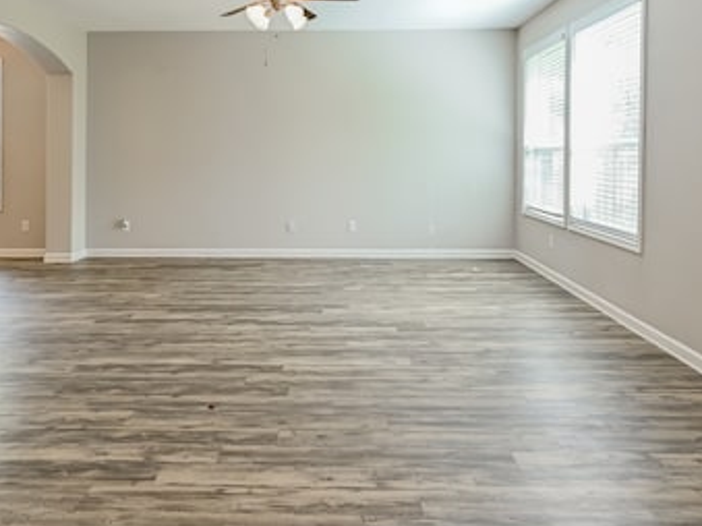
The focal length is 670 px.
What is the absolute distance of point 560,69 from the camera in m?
6.20

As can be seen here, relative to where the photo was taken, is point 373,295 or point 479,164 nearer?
point 373,295

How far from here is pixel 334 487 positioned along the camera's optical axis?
252 centimetres

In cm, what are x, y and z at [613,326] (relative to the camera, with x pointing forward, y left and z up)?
(479, -190, -45)

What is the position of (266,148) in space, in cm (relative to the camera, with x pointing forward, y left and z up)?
(815, 102, 142)

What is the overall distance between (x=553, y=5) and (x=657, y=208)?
2.97 meters

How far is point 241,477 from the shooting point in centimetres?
262

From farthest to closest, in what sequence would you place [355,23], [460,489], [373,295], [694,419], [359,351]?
[355,23]
[373,295]
[359,351]
[694,419]
[460,489]

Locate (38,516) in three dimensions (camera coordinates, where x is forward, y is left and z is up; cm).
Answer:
(237, 102, -82)

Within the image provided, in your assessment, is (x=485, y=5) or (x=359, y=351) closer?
(x=359, y=351)

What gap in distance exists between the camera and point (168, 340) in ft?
15.0

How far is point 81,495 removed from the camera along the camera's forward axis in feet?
8.21

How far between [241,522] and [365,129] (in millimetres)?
6280

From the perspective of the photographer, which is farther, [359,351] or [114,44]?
[114,44]

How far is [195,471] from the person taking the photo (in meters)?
2.68

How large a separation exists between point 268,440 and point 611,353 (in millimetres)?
2301

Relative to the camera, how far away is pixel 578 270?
5.83 meters

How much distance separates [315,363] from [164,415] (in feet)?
3.32

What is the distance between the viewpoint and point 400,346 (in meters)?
4.32

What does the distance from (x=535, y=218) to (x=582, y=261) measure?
153 centimetres

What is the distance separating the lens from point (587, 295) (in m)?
5.57

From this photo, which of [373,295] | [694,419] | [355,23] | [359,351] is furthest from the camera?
[355,23]

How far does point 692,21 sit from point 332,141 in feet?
16.3
